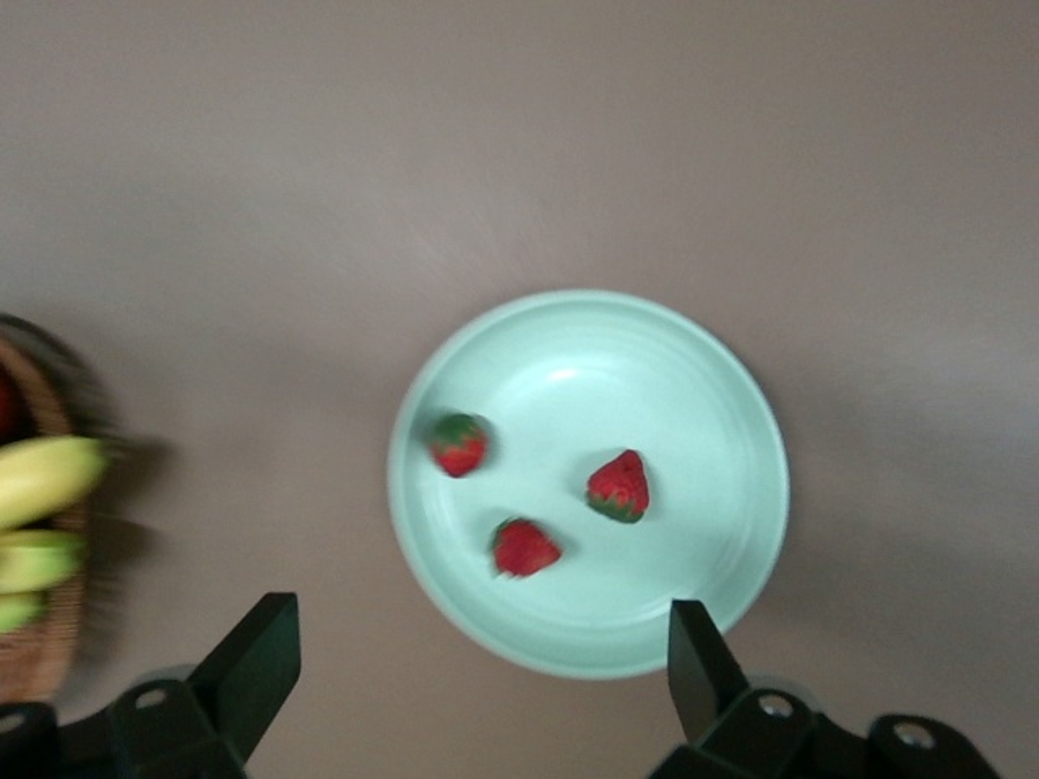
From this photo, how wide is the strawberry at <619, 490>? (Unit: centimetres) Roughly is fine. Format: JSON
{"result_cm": 3}

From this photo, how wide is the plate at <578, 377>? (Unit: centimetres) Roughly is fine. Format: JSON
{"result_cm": 20}

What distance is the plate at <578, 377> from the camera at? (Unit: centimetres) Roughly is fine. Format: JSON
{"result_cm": 33}

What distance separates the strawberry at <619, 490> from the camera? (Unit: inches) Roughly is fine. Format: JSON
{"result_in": 12}

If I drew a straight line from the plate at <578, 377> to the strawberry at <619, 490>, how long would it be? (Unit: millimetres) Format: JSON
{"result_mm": 63}

